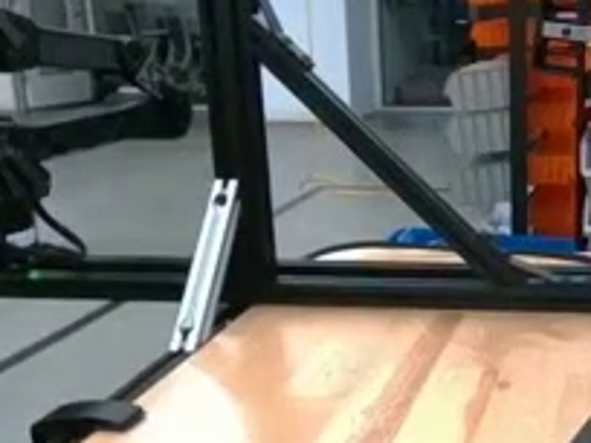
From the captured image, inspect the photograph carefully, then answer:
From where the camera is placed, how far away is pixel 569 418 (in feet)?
1.82

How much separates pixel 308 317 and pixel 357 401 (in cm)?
19.5

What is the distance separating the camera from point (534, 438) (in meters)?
0.54

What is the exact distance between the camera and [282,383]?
66.3cm

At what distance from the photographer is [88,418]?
2.067 ft

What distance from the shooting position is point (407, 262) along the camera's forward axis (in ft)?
2.85

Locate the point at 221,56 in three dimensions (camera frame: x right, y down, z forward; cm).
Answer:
(-5.3, -13.2, 79.4)

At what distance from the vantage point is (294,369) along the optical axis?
69.1 centimetres

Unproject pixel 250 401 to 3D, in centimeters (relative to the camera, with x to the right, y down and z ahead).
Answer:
(-2.6, 11.9, 64.0)

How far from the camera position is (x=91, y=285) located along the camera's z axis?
91.6 cm

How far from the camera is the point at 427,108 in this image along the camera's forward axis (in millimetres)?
4999

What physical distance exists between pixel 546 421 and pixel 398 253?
375 millimetres

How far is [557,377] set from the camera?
0.62 m

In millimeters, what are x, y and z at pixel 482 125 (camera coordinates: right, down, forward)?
(558, -288, 2765)
